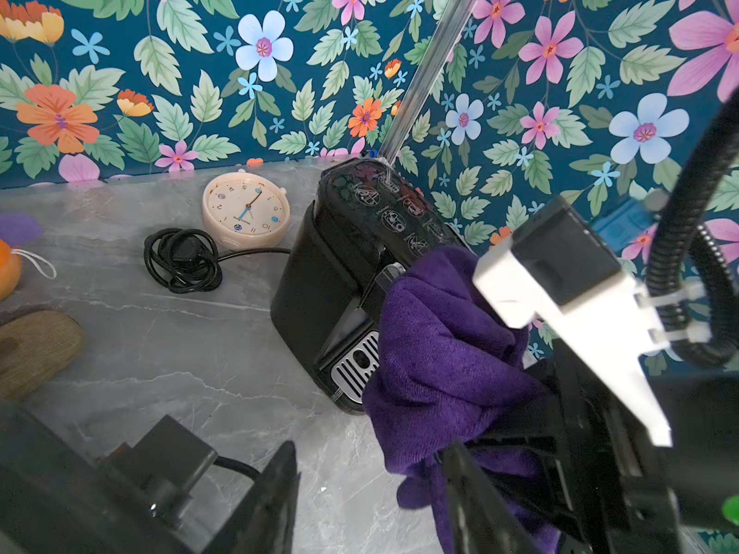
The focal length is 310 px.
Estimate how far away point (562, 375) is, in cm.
15.1
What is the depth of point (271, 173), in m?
0.58
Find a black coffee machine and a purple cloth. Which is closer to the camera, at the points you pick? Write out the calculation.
Black coffee machine: pixel (371, 225), depth ~ 26.1 cm
Purple cloth: pixel (451, 379), depth ~ 16.2 cm
Comparison: 16.2 < 26.1
Answer: purple cloth
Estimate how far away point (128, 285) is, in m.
0.38
